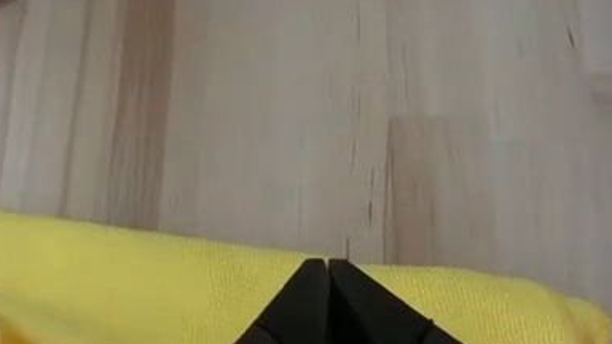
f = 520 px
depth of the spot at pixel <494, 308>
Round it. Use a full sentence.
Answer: Looking through the camera, the spot at pixel <494, 308> is about 8 in away.
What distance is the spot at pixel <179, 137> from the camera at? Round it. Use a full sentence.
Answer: The camera sees the spot at pixel <179, 137> at a depth of 10 in.
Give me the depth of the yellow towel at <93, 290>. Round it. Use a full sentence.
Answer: The distance between the camera and the yellow towel at <93, 290> comes out to 9 in.
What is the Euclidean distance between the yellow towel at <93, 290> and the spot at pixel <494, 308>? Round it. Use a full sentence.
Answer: The distance of the yellow towel at <93, 290> from the spot at pixel <494, 308> is about 7 in.
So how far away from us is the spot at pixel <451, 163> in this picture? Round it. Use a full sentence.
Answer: The spot at pixel <451, 163> has a depth from the camera of 9 in.
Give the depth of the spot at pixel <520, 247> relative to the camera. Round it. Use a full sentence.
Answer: The spot at pixel <520, 247> lies at roughly 9 in from the camera.
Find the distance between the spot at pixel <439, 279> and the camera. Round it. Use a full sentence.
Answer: The camera is separated from the spot at pixel <439, 279> by 8 in.
